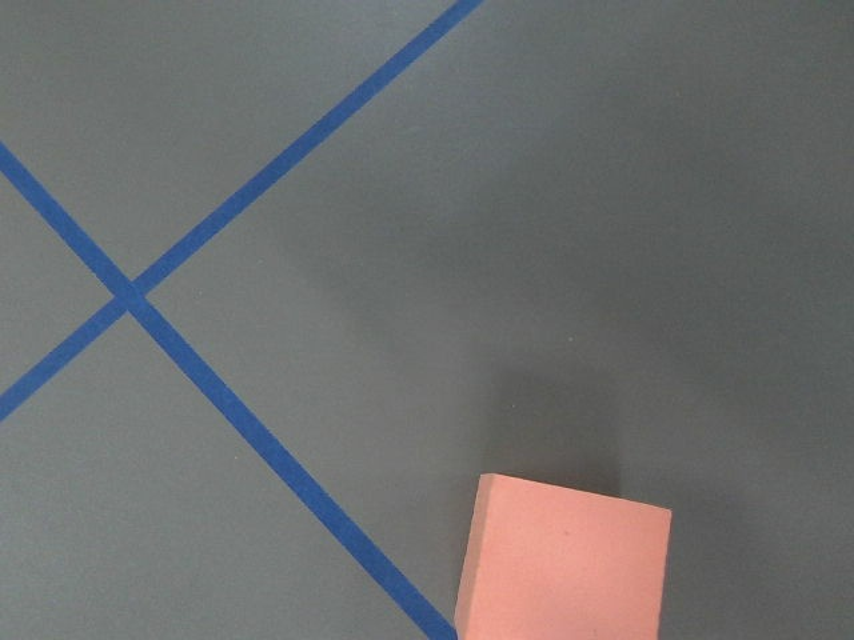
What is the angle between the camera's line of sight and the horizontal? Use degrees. 76°
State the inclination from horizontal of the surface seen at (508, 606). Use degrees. 2°
